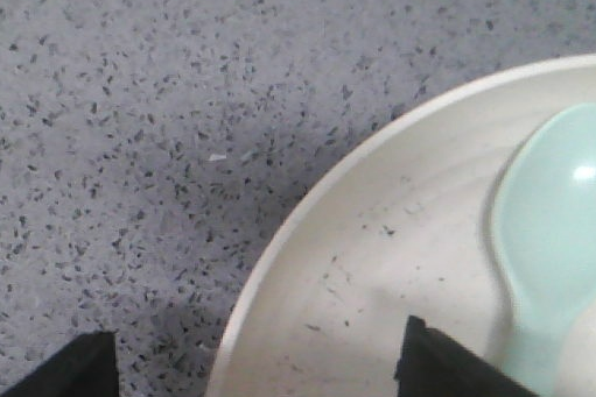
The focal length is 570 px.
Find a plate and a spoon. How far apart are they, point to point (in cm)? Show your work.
Plate: at (385, 242), depth ≈ 15.1 cm
Spoon: at (559, 207), depth ≈ 14.6 cm
Offset across the image ≈ 4.3 cm
Depth offset = 15.1 - 14.6 = 0.5 cm
Distance = √(offset across the image² + depth offset²) = √(4.3² + 0.5²) = 4.3 cm
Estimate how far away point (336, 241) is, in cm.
15.1
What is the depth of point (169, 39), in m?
0.171
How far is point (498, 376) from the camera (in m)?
0.091
